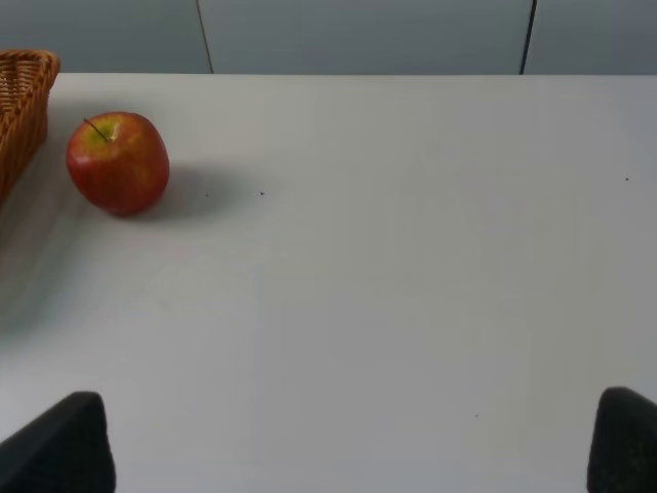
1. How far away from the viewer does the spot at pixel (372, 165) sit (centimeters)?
56.6 centimeters
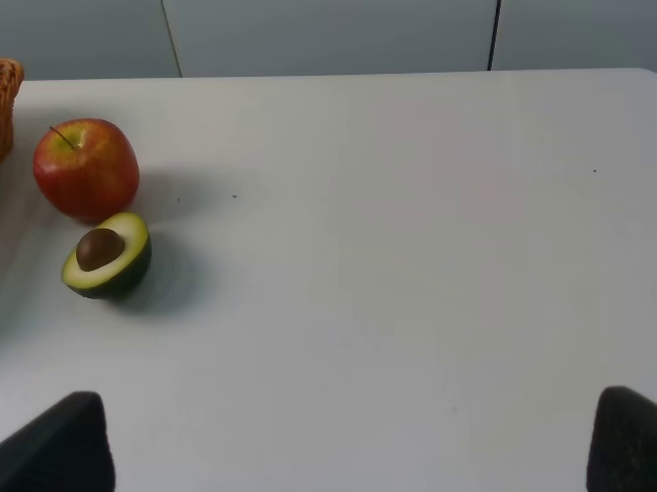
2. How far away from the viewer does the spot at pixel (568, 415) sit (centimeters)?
38.6 centimeters
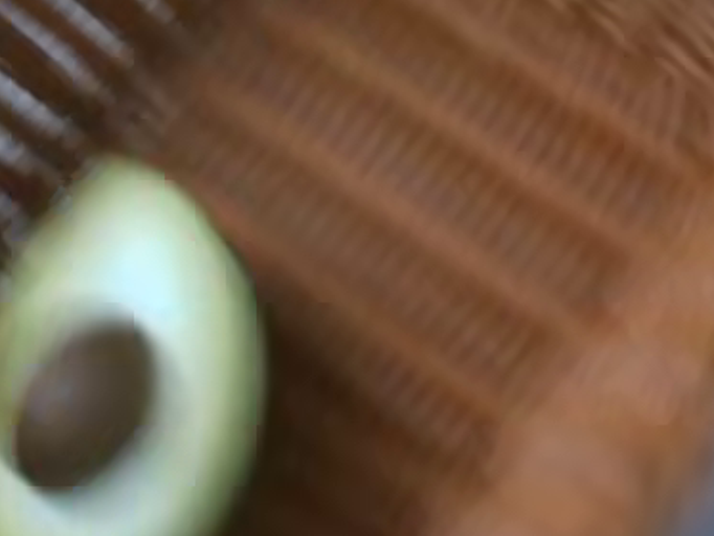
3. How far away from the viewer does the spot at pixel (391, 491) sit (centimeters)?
28.3 centimeters
